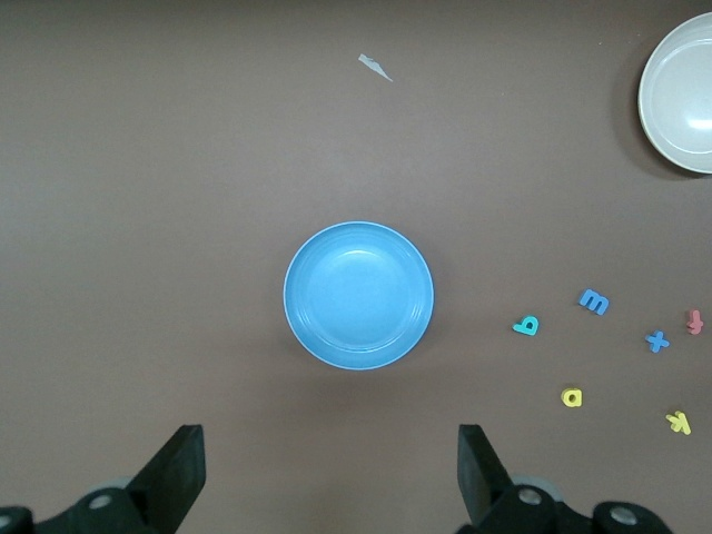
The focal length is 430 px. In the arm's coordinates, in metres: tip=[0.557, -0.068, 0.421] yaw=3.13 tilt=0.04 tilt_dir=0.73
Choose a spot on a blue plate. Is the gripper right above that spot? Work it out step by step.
Blue plate: pixel (357, 283)
Where the gripper would land: (361, 281)
Offset right in the picture ≈ -0.005 m
Offset up in the picture ≈ -0.002 m
Picture right, in the arm's axes = (cos(yaw), sin(yaw)) = (cos(3.13), sin(3.13)) = (-1.000, 0.012)
Picture up, in the arm's axes = (-sin(yaw), cos(yaw)) = (-0.012, -1.000)
Move = offset right * picture right + offset up * picture up = -0.005 * (-1.000, 0.012) + (-0.002) * (-0.012, -1.000) = (0.005, 0.002) m
Goal = tip + move = (0.557, -0.068) + (0.005, 0.002) = (0.562, -0.066) m
Distance to move = sqrt(0.005^2 + 0.002^2) = 0.005 m
Lined up (within 0.02 m)? 0.005 < 0.02, so yes
